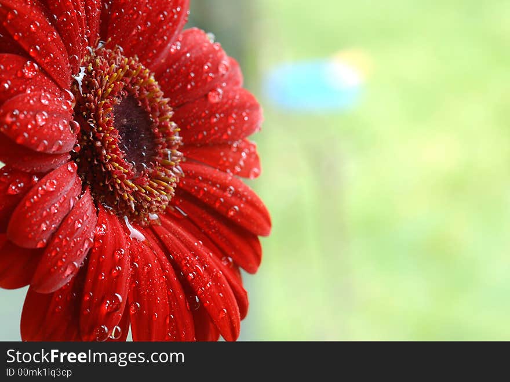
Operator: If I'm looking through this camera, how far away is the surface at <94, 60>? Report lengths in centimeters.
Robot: about 20.1 centimeters
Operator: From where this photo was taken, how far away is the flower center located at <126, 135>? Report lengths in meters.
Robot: about 0.218 meters
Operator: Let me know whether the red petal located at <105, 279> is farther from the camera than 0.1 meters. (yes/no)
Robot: yes
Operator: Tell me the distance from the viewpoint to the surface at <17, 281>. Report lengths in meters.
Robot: about 0.175 meters
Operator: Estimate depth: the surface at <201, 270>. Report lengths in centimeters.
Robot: about 20.0 centimeters
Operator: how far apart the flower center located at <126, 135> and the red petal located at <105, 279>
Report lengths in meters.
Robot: about 0.048 meters
